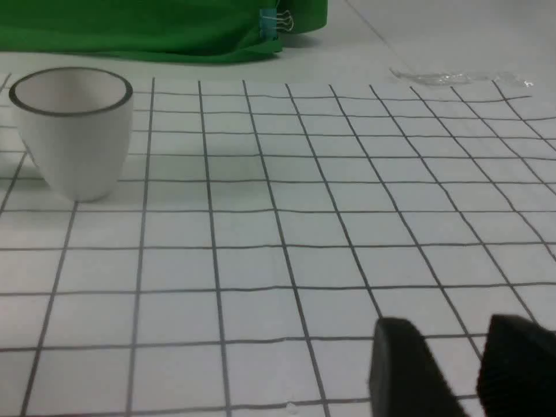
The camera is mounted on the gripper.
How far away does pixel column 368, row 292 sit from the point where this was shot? about 0.327 m
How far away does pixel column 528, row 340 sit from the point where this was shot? about 0.098 m
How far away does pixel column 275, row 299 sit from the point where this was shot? about 0.314 m
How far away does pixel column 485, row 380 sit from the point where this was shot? about 0.103 m
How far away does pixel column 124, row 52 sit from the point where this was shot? about 0.587 m
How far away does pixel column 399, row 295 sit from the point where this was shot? about 0.328 m
